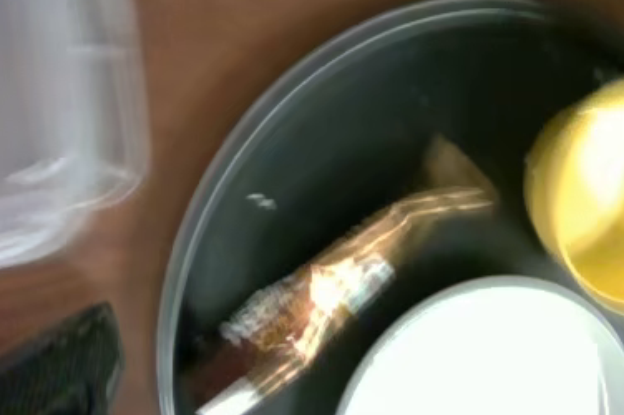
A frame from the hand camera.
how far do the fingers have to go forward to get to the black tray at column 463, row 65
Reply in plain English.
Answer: The approach depth from the fingertips to the black tray is about 21.9 centimeters.
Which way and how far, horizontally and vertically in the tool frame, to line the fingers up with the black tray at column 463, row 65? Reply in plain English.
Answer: Aligning the claw with the black tray at column 463, row 65 in the gripper's frame takes 4.3 centimeters right and 2.4 centimeters down.
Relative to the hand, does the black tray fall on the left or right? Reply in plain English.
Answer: To center on the black tray, the arm must translate right.
